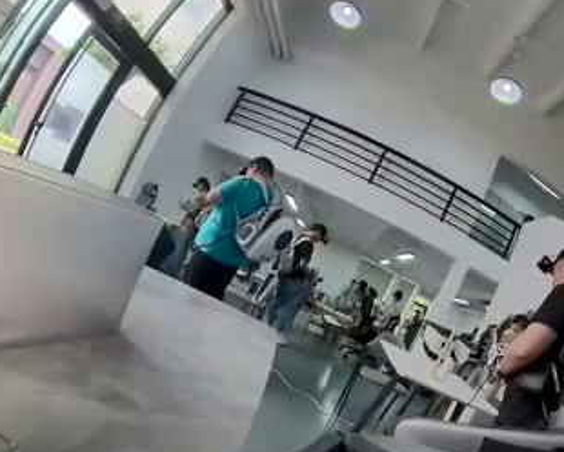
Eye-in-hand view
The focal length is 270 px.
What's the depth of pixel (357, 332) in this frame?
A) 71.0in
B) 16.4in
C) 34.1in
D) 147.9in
D)
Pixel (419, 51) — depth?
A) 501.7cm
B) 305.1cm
A)
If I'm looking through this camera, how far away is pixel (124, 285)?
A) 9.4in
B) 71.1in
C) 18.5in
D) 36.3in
C)
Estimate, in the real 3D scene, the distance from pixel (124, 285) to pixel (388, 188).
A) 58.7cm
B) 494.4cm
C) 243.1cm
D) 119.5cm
B)
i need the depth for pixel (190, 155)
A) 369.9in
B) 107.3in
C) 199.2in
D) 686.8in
C)
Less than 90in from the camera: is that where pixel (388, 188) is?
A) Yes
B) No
B)
